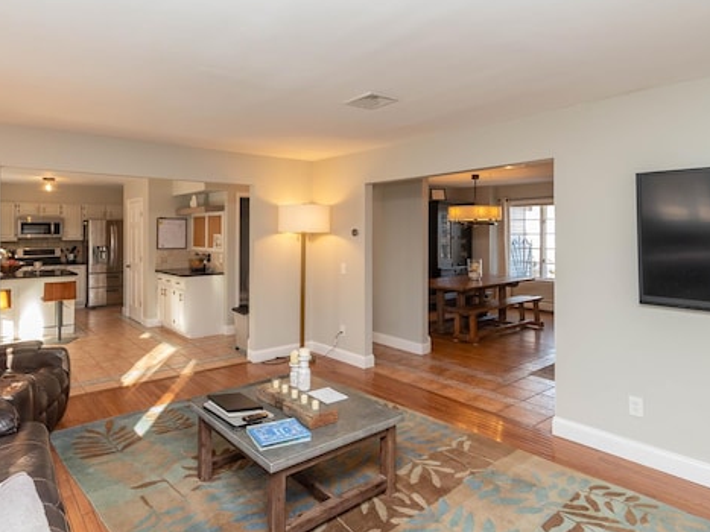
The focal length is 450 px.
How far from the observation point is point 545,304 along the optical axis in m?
8.99

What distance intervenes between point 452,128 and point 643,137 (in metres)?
1.43

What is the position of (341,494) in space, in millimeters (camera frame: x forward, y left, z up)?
(2535, 87, -1268)

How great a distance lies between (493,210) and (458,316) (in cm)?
185

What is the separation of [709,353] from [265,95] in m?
3.18

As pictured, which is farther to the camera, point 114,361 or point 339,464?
point 114,361

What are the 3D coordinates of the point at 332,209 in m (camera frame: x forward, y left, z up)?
(5.39, 0.29, 0.69)

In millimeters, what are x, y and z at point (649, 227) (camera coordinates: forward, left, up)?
(3041, -1850, 250)

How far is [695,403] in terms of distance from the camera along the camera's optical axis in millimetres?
2979

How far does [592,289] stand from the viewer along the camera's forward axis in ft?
11.1

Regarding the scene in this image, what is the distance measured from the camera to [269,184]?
5.21 meters

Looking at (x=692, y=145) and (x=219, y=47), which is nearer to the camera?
(x=219, y=47)

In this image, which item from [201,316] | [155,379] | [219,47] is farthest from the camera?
[201,316]

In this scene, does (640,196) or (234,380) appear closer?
(640,196)

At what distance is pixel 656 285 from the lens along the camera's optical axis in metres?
3.06

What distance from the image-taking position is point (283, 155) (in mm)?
5137

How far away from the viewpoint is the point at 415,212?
573 cm

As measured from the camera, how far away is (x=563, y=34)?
7.25 ft

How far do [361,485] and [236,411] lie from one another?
854 mm

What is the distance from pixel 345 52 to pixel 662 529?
9.52ft

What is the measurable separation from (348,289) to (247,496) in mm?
3011

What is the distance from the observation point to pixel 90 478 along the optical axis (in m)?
2.63

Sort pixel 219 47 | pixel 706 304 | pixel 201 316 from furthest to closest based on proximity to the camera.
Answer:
1. pixel 201 316
2. pixel 706 304
3. pixel 219 47
